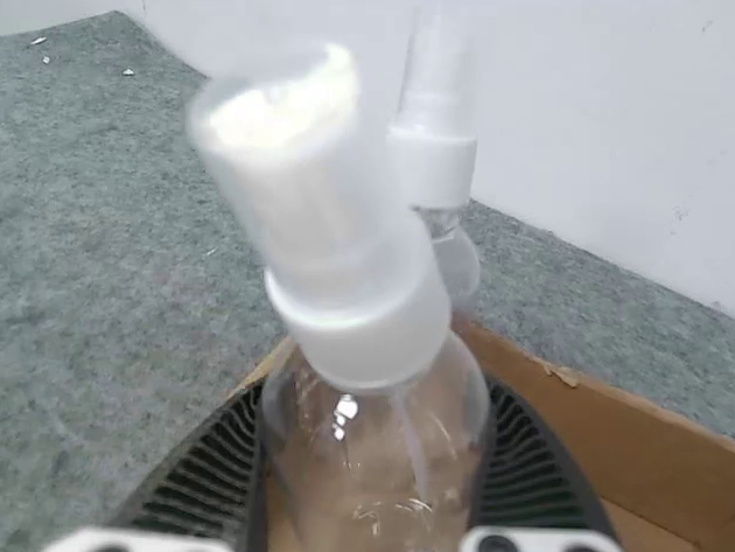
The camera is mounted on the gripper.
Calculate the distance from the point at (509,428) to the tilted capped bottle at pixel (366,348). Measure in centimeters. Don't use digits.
four centimetres
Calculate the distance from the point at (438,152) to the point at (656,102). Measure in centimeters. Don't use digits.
nineteen centimetres
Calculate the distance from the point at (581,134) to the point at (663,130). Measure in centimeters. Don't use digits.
four centimetres
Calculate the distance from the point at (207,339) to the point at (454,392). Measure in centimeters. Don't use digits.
sixteen centimetres
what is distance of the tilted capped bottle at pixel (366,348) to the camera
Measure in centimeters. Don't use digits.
eight centimetres
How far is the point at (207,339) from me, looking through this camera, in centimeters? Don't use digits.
twenty-three centimetres
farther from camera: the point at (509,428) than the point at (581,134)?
no
